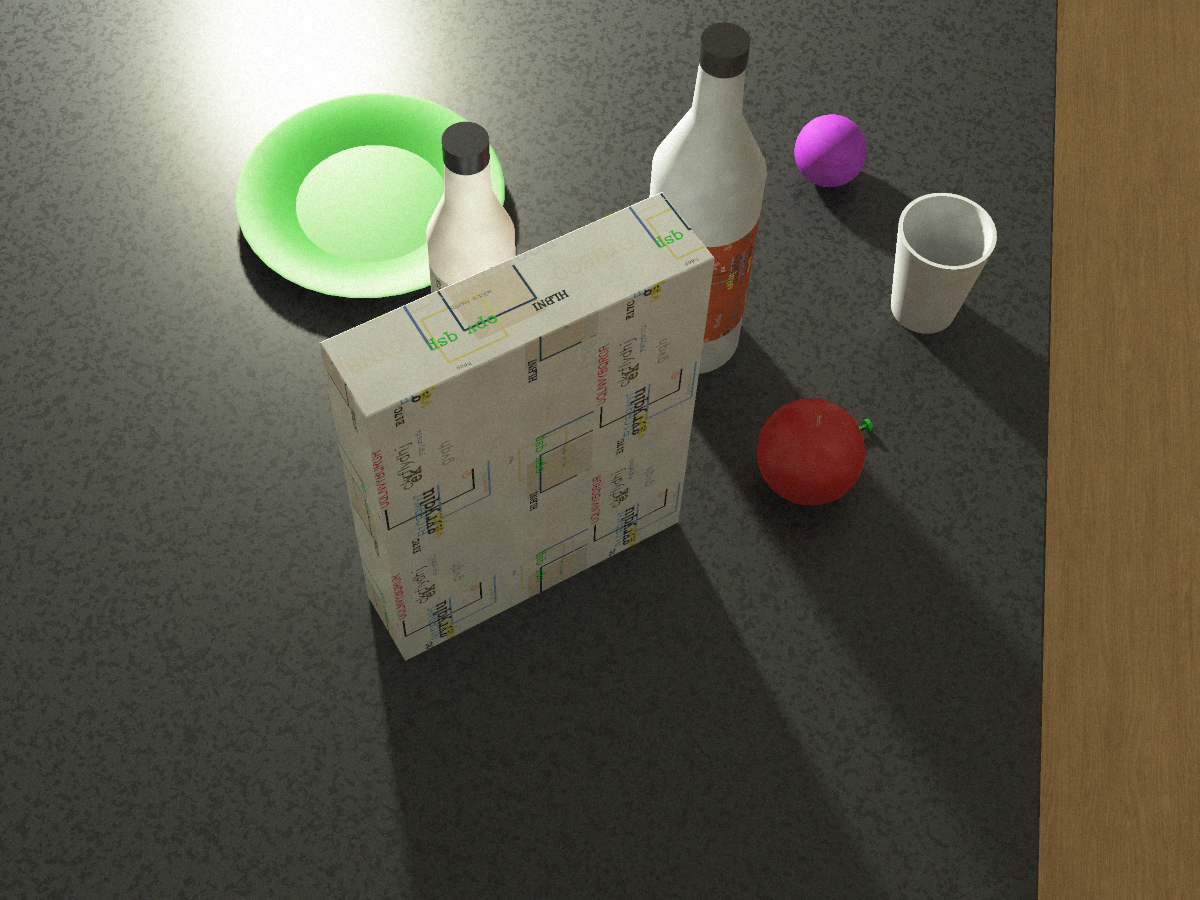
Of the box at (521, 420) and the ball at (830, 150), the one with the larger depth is the ball.
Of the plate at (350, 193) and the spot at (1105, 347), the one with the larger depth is the spot at (1105, 347).
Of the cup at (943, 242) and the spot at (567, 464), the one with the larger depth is the cup at (943, 242).
